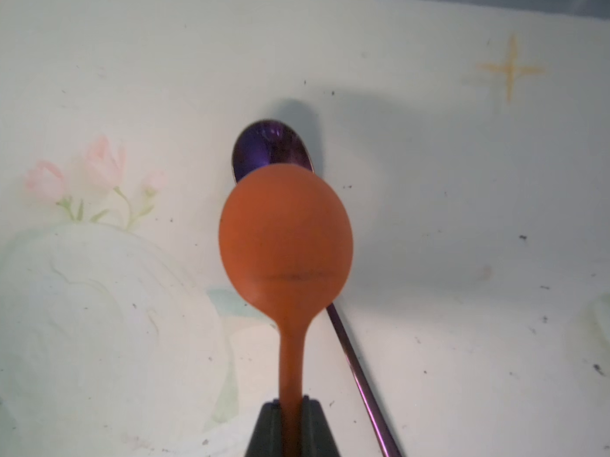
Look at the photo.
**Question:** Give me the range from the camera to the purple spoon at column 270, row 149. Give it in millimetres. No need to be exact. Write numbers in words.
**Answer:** One hundred forty-one millimetres.

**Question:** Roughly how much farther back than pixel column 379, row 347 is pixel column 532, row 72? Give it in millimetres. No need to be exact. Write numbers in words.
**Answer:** Twenty-four millimetres.

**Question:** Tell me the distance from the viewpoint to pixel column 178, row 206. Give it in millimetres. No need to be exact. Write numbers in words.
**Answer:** One hundred sixty-one millimetres.

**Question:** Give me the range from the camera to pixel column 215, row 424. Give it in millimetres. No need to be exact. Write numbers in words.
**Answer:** One hundred forty-six millimetres.

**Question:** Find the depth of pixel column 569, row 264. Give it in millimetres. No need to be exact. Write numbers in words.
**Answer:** One hundred sixty-one millimetres.

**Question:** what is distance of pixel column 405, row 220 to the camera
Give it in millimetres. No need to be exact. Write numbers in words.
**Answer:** One hundred sixty-three millimetres.

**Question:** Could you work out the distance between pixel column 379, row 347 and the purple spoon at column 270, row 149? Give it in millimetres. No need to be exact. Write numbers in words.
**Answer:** One hundred eight millimetres.

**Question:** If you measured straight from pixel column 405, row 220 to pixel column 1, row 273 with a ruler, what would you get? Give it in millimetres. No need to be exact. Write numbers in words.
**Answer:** Two hundred thirty millimetres.

